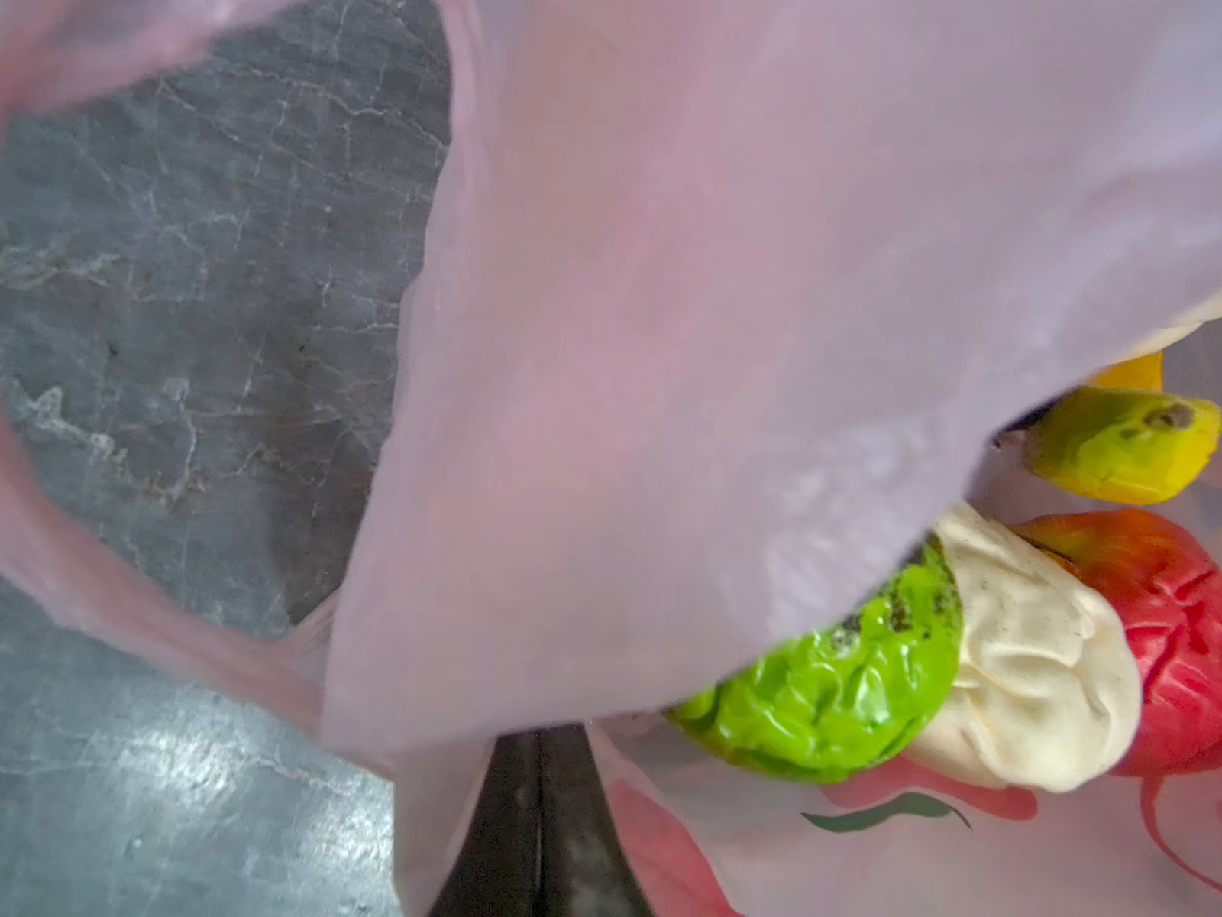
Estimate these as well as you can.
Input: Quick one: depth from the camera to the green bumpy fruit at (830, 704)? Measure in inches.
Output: 4.0 in.
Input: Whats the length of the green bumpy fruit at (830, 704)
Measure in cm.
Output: 5.5 cm.
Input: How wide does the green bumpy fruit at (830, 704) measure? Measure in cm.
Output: 3.0 cm.
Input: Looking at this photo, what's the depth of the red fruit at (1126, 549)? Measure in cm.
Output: 13.4 cm.
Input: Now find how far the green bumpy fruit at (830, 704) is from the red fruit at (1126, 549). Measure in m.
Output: 0.104 m.
